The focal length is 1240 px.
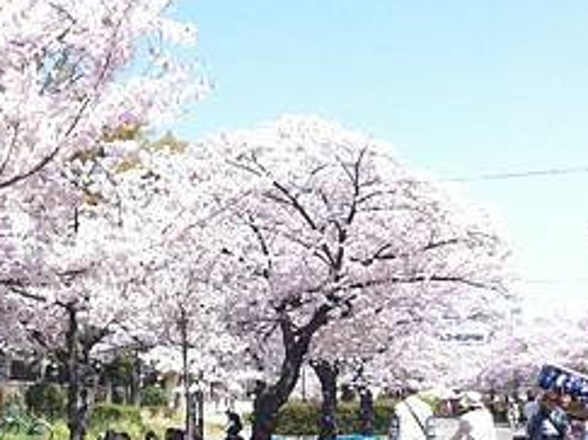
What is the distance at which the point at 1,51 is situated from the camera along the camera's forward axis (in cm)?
1145

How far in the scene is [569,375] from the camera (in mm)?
36889

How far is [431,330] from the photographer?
124 ft

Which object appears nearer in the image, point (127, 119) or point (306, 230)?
point (127, 119)

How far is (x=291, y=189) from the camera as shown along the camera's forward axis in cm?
2754

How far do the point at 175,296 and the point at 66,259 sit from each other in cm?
1365

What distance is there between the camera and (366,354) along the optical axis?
3282 centimetres

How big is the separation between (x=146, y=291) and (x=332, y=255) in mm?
4148

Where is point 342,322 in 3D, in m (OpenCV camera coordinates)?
(1.18, 2.50, 29.91)

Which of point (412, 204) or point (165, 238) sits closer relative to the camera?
point (165, 238)

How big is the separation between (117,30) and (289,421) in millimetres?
42173

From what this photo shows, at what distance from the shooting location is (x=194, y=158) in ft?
95.0

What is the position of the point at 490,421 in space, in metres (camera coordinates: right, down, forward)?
(2.81, 2.90, 17.59)

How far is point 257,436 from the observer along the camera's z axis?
27226mm

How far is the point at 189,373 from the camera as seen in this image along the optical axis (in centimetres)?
2841

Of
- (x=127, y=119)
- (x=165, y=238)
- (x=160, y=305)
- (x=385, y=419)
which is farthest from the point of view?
(x=385, y=419)

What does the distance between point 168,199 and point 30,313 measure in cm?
672

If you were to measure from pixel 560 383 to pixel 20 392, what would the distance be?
2377cm

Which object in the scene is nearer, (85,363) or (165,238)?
(165,238)

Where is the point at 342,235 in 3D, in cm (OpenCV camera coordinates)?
(107, 35, 2739)

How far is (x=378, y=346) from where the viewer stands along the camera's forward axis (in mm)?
32296

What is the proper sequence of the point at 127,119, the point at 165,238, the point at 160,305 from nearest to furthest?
the point at 127,119 → the point at 165,238 → the point at 160,305

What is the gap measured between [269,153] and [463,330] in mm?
17130
